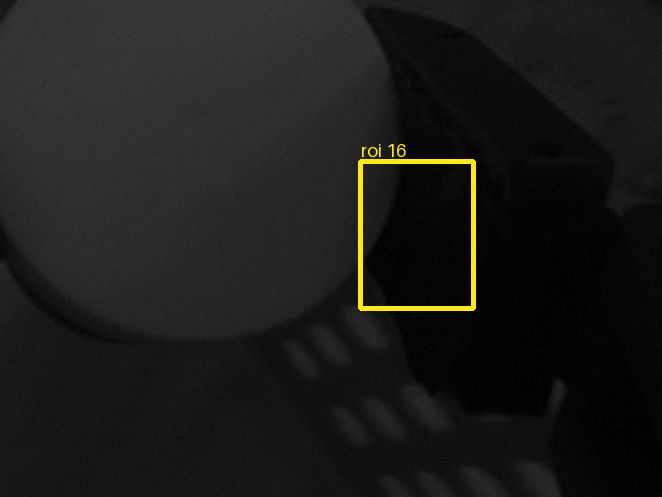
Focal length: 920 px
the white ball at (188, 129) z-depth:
7.8 cm.
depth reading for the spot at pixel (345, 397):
17.6 cm.
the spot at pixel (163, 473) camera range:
18.9 cm.
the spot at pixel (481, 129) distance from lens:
8.1 cm.
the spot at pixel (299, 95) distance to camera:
8.3 cm.
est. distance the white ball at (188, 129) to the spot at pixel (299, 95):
1.1 cm.
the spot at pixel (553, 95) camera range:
19.1 cm.
